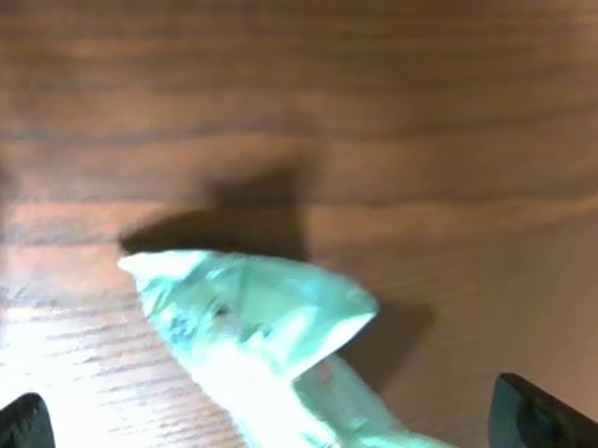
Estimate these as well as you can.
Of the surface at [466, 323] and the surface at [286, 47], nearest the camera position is the surface at [286, 47].
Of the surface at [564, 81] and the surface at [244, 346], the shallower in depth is the surface at [244, 346].
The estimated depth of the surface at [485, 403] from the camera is 26.5 centimetres.
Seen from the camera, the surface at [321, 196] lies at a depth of 20.8 centimetres.
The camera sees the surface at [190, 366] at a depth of 16.7 centimetres.
